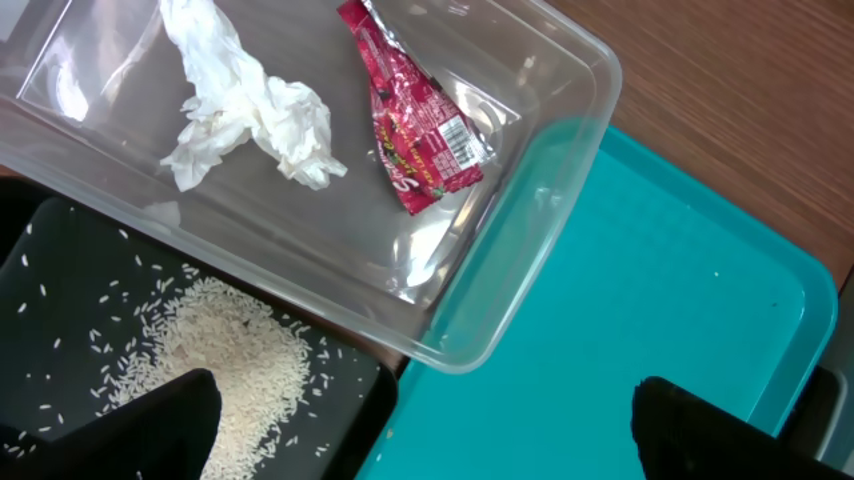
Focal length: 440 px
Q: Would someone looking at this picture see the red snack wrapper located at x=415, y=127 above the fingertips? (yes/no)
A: yes
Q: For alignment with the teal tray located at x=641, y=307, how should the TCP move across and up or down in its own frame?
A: 0.172 m to the right, 0.128 m down
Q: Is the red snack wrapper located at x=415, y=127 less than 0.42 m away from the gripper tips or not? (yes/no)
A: yes
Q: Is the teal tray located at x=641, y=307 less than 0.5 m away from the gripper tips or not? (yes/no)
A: yes
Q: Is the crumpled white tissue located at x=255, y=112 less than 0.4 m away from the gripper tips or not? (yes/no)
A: yes
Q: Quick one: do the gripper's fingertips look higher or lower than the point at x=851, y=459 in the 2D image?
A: higher
